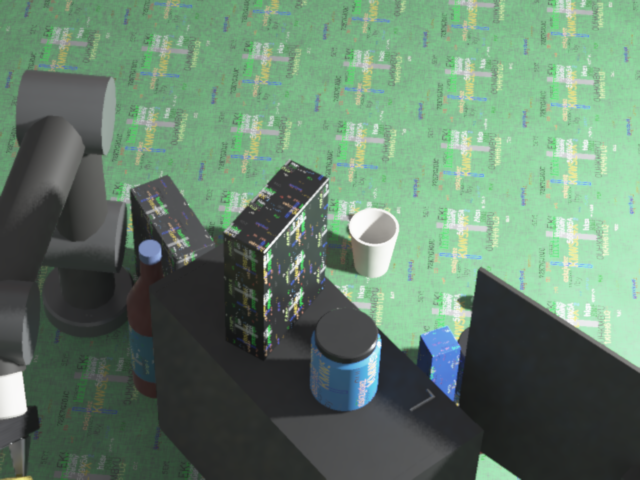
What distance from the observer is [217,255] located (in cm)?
253.6

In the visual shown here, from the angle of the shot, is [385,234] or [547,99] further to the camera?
[547,99]

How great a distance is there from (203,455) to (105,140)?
46.7 cm

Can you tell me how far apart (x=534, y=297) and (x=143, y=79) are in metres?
0.785

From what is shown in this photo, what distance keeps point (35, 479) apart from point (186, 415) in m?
0.248

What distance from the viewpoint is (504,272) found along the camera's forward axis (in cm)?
294.6

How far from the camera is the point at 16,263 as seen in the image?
2390 millimetres

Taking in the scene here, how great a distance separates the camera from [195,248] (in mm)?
2701

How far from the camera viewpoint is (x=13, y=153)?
3083mm

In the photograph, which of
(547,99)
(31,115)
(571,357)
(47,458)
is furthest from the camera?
(547,99)

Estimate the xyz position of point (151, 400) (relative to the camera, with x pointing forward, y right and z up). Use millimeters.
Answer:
(2771, -249, -237)

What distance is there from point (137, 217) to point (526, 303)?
0.708 meters

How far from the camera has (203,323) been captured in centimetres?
246.2

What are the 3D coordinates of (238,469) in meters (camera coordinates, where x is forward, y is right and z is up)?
(2.551, -0.111, -0.312)

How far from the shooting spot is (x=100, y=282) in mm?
2797

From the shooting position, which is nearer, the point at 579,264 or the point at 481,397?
the point at 481,397

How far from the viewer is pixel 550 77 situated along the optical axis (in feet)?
10.595
